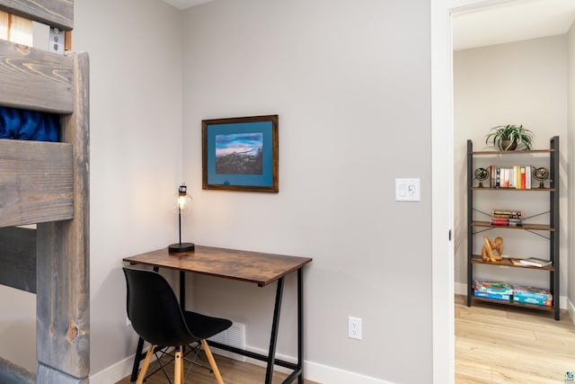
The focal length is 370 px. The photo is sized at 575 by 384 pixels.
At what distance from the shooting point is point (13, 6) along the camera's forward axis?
2.57ft

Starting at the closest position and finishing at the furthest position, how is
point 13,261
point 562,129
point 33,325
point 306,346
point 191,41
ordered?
point 13,261 < point 33,325 < point 306,346 < point 191,41 < point 562,129

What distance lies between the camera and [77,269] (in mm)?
896

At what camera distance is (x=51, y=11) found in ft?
2.80

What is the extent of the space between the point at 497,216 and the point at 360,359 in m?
2.36

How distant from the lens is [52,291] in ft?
3.06

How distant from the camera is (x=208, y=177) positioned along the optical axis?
2676 mm

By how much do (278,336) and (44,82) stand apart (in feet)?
6.75

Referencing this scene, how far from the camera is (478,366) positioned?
2.49m

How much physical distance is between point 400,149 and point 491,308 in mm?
2470

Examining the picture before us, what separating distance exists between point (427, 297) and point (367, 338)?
1.43ft

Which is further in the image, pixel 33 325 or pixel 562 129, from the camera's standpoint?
pixel 562 129

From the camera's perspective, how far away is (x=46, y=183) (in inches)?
33.4

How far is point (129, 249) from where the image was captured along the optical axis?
2.42 metres

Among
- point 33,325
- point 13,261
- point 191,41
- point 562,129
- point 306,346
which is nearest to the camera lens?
point 13,261

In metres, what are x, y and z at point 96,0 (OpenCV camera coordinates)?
(-1.13, -1.13, 2.20)

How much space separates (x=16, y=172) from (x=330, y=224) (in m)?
1.69

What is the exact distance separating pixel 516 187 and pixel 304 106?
2490 millimetres

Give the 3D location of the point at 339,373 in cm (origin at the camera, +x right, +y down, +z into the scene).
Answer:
(31, 109, 222)

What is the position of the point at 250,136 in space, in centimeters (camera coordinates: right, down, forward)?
(-25, -37, 248)

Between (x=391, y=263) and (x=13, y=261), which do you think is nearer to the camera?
(x=13, y=261)

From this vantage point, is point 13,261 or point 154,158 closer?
point 13,261

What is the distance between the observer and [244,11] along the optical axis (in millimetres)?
2529
